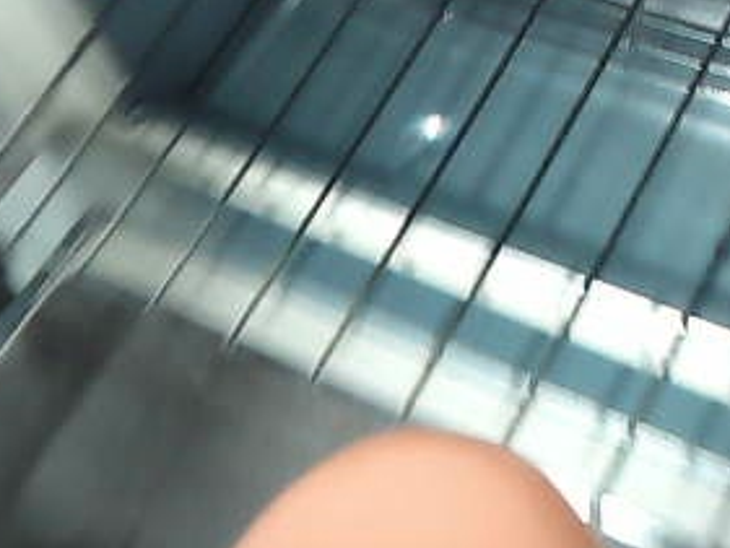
[INFO] measured depth of the spot at pixel <24, 63>: 34.2 cm
[INFO] the spot at pixel <125, 489> distance to camera: 34.4 cm
[INFO] measured depth of the spot at pixel <14, 445>: 35.9 cm
[INFO] the spot at pixel <479, 531> camera depth: 9.3 cm
[INFO] shallower of the spot at pixel <346, 338> and the spot at pixel <1, 144>: the spot at pixel <346, 338>
